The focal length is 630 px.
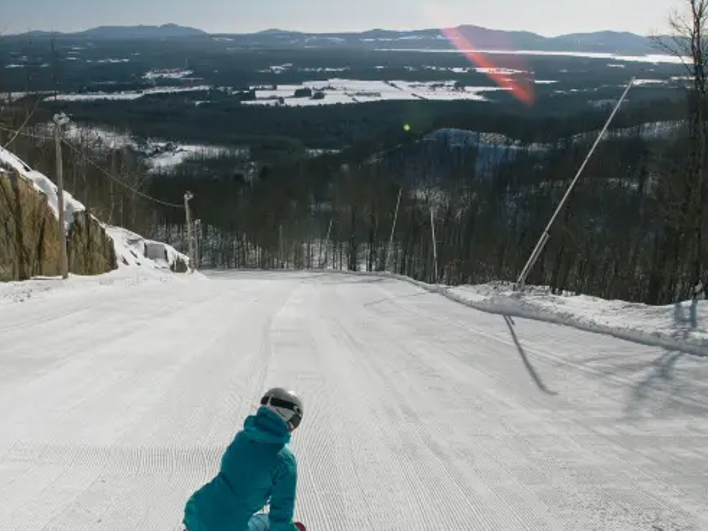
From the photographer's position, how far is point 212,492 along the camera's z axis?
3.45m

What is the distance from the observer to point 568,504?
4950mm

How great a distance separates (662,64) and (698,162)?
6.75m

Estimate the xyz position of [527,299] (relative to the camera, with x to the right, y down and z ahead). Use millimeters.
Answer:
(4898, 1014, 18765)

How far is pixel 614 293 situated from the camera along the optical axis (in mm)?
69871

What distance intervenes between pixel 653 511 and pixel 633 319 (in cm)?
974

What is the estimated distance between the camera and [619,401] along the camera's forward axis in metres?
7.99

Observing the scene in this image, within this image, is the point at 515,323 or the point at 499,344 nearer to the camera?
the point at 499,344

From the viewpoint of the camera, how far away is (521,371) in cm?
985

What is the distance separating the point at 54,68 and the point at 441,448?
169ft

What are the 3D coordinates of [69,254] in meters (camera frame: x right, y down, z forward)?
(-12.53, -0.45, 26.35)

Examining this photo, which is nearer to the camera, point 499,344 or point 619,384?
point 619,384

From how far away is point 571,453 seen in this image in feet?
20.0

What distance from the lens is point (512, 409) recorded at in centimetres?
762

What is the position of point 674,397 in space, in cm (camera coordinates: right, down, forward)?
(386, 163, 808)

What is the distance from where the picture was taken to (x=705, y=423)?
7010 mm

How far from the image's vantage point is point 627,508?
4896 mm

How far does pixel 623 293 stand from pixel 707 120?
151ft

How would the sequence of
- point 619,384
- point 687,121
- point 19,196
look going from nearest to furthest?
point 619,384 → point 19,196 → point 687,121

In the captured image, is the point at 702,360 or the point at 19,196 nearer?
the point at 702,360

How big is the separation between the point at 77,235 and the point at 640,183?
69.0m

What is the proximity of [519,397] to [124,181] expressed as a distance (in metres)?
70.7

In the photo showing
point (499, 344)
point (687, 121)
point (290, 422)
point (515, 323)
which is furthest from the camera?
point (687, 121)
